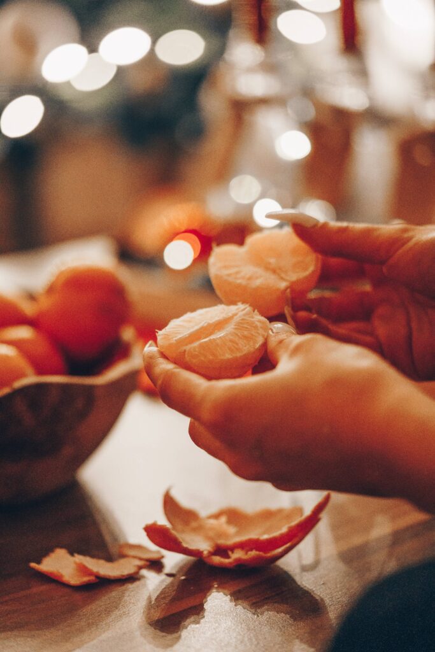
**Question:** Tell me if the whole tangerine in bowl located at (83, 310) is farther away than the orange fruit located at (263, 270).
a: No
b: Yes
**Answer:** b

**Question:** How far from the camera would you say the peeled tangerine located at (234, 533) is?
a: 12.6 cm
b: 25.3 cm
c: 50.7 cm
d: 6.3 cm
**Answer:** c

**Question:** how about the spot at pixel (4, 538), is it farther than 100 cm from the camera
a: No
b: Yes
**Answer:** a

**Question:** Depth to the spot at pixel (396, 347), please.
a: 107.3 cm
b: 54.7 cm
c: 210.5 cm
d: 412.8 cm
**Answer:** b

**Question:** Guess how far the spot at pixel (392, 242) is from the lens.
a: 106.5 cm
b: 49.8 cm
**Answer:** b

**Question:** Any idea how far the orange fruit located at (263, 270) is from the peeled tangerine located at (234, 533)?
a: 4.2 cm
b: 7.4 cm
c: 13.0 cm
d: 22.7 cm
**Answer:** c

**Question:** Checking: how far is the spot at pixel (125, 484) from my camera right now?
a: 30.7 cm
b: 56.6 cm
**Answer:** b

